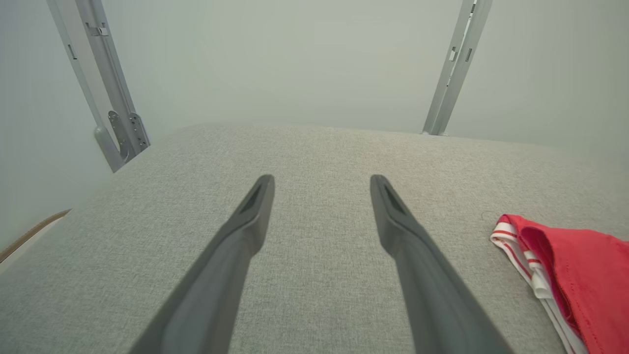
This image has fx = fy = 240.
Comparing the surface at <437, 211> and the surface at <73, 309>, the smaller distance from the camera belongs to the surface at <73, 309>.
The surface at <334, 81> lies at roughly 72.6cm from the camera.
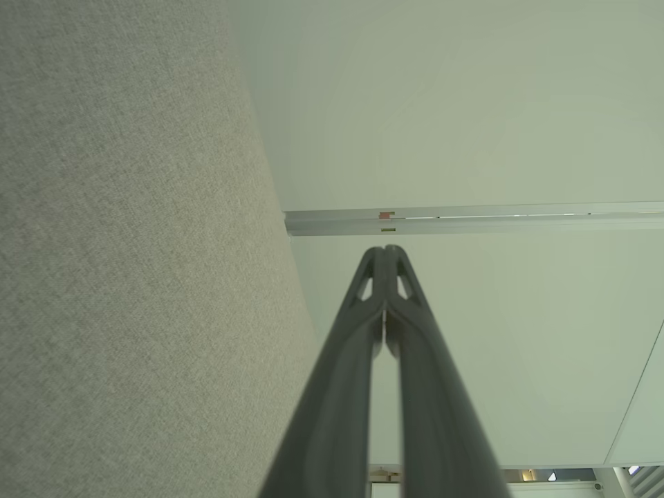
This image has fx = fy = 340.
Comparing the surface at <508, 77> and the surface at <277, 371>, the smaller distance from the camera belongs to the surface at <277, 371>.
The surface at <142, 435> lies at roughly 20.5cm from the camera.
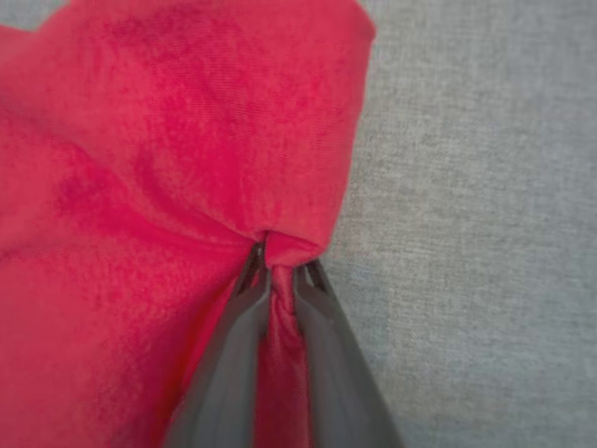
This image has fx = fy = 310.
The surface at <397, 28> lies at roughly 10.6cm from the camera.
